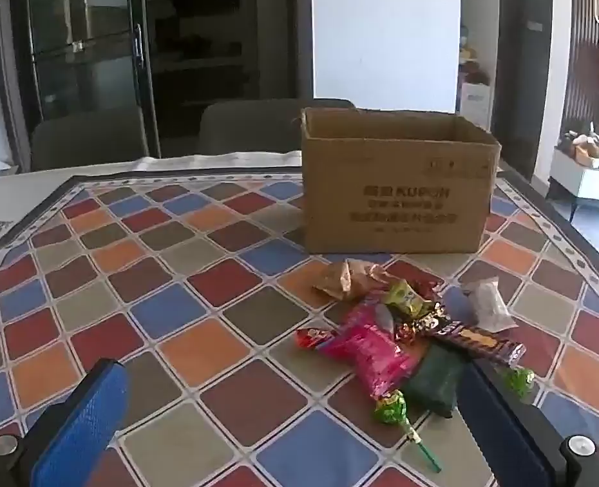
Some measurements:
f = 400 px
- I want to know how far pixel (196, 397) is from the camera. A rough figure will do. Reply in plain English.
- Roughly 12 inches from the viewpoint.
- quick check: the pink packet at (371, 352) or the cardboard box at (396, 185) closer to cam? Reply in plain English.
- Looks like the pink packet.
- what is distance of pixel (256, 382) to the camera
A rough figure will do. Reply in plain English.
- Roughly 13 inches from the viewpoint.
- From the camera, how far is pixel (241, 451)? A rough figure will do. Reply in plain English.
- Somewhere near 10 inches.
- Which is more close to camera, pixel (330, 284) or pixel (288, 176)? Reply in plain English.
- The closer one is pixel (330, 284).
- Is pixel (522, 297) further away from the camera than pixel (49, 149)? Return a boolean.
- false
